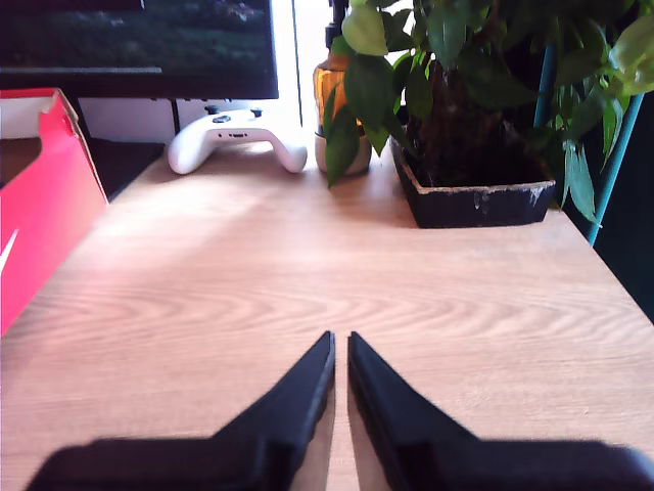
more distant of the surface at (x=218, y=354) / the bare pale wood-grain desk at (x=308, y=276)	The bare pale wood-grain desk at (x=308, y=276)
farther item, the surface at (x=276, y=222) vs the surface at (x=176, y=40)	The surface at (x=276, y=222)
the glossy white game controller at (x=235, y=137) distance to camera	21.3 inches
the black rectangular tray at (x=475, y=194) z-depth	15.7 inches
